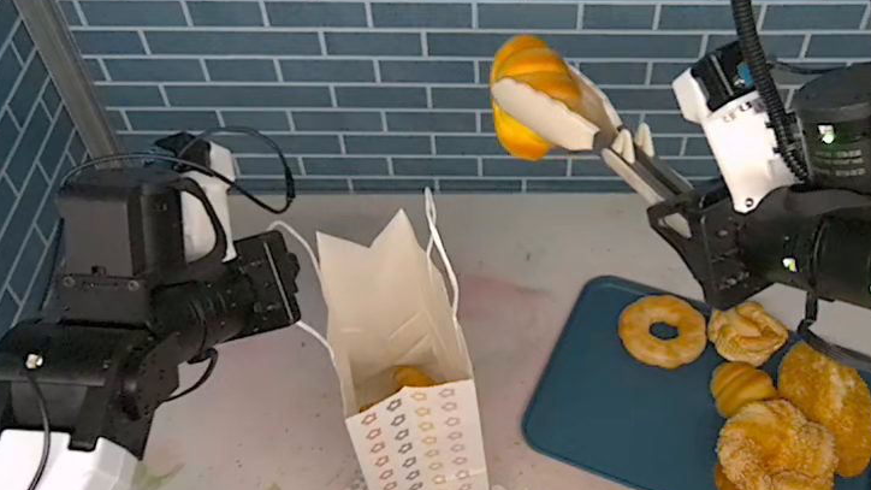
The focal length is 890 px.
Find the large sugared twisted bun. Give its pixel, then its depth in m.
(776, 466), 0.917 m
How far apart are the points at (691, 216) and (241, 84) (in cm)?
80.0
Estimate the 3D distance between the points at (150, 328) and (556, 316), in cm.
66.5
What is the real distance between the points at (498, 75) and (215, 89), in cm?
60.3
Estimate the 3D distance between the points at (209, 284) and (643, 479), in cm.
54.8
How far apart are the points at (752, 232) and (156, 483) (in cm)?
74.4
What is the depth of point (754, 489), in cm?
86.9
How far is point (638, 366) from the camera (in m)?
1.049
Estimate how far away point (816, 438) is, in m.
0.897
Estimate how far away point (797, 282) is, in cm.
49.6
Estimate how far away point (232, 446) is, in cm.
99.2
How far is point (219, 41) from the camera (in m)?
1.095
